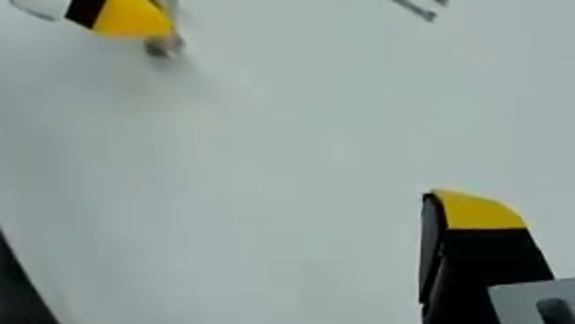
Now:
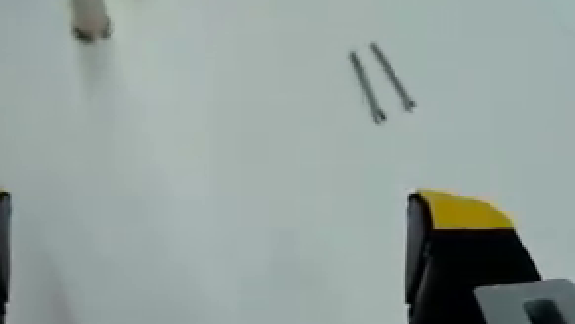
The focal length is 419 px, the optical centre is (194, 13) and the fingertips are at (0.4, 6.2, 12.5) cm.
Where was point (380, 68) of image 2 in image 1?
out of view
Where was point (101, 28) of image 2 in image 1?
[174, 45]
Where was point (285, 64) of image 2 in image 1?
[339, 15]
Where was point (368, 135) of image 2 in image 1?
[428, 32]
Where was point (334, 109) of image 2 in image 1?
[395, 27]
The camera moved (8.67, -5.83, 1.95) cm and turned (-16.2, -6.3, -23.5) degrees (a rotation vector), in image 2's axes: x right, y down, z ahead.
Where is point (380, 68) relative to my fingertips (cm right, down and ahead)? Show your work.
Match in image 1: out of view, so can't triangulate
Depth by eye ≈ 25.5 cm
Right of the camera ≈ 12.2 cm
Down from the camera ≈ 3.6 cm
Offset = (right, down, depth) - fingertips = (12.2, 3.6, 25.5) - (0.4, 6.2, 12.5) = (11.8, -2.6, 13.0) cm
Between the fingers? no
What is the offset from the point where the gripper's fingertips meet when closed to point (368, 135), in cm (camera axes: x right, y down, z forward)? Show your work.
Match in image 1: (428, 32)
Lens distortion: too large to triangulate
Depth by eye ≈ 22.5 cm
Right of the camera ≈ 10.2 cm
Down from the camera ≈ 7.2 cm
Offset = (right, down, depth) - fingertips = (10.2, 7.2, 22.5) - (0.4, 6.2, 12.5) = (9.8, 1.0, 10.0) cm
Between the fingers? no
